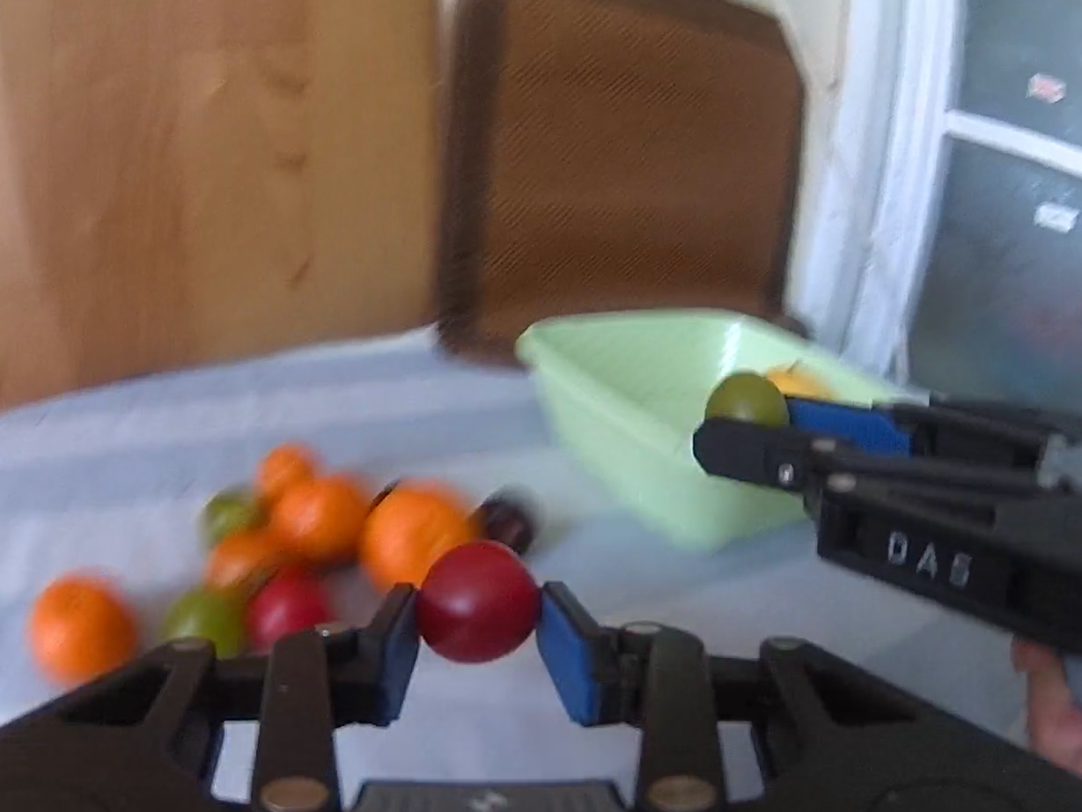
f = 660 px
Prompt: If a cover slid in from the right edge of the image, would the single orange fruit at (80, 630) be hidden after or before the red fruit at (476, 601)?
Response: after

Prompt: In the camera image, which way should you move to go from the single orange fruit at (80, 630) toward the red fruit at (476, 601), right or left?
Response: right

